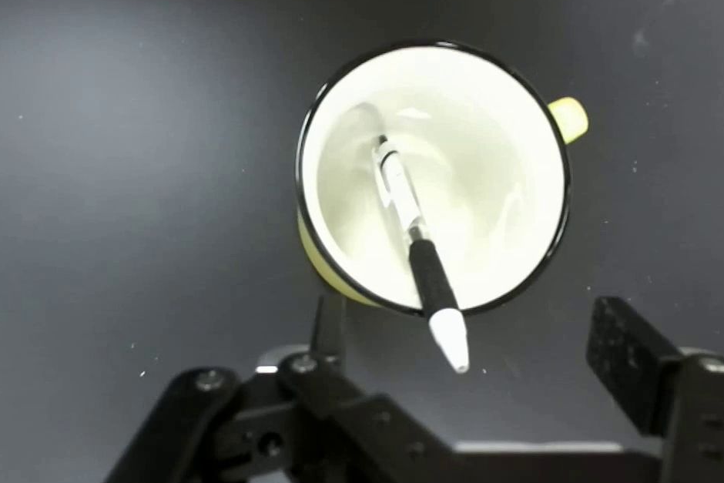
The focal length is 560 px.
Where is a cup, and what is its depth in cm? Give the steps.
Location: (480, 135)
Edges: (297, 148), (567, 208)
Span in the image = sqrt((567 - 297)**2 + (208 - 148)**2) = 277 px
Actual span ~ 9.5 cm
Depth = focal length * actual span / span in the image = 560 * 9.5 / 277 = 19.2 cm
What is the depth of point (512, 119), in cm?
19.7
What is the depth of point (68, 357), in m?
0.244
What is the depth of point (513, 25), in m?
0.299
